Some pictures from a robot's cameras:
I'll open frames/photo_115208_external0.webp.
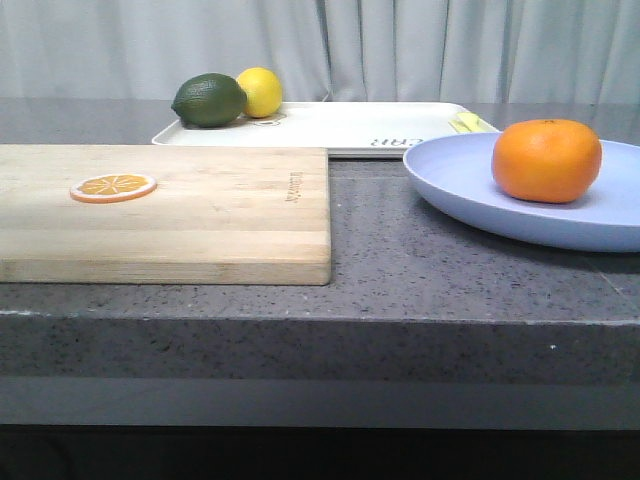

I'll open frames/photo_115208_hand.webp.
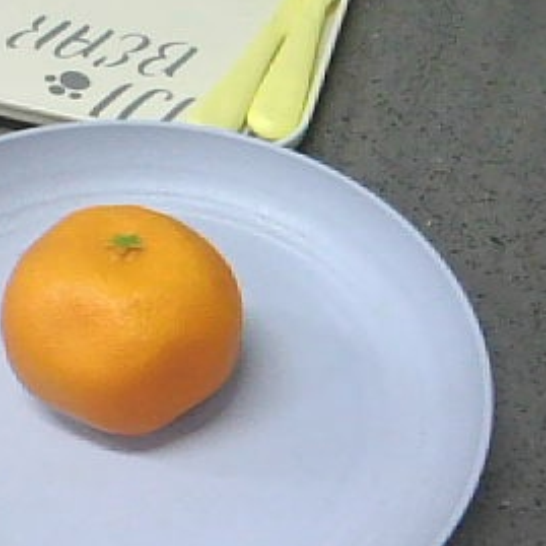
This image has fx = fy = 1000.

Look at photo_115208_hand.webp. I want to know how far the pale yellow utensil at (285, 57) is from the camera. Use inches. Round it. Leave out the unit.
18
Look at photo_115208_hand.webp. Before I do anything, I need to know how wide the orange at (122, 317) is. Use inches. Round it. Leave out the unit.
3
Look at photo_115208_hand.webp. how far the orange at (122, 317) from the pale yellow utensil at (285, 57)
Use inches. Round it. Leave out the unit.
9
